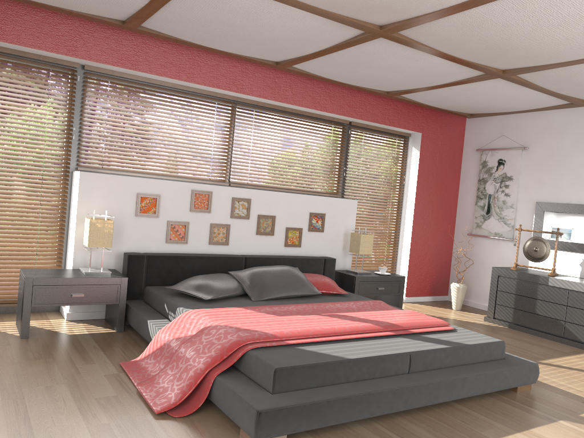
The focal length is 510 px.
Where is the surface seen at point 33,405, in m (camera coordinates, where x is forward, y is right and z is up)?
(2.50, -1.27, -0.92)

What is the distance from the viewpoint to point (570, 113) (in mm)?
5499

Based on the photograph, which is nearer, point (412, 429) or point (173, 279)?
point (412, 429)

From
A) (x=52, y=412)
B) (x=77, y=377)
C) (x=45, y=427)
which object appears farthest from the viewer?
(x=77, y=377)

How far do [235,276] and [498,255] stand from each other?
3.54m

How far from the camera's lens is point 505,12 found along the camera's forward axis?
3.00m

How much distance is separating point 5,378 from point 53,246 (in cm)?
164

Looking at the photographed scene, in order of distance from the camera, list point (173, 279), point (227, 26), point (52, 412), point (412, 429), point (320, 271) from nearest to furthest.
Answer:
point (52, 412) < point (412, 429) < point (227, 26) < point (173, 279) < point (320, 271)

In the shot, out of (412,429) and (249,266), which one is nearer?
(412,429)

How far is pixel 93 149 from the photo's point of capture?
14.3 ft

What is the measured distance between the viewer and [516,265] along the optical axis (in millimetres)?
5497

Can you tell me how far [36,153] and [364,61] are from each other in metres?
2.81

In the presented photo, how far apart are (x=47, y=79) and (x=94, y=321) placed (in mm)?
2000

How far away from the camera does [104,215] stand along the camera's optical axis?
4.04 m

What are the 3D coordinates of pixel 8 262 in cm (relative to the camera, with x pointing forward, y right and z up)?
(406, -228, -35)

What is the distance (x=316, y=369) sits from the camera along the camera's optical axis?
2571 mm

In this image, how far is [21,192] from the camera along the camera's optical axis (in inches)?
161

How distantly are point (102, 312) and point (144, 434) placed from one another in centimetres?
211

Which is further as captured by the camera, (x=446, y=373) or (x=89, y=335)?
(x=89, y=335)

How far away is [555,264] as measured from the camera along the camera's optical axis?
5.25 m

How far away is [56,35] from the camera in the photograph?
13.0 feet

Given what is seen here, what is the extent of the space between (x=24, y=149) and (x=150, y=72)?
121 cm

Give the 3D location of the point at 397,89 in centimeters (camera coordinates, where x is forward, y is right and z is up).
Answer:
(523, 109, 134)
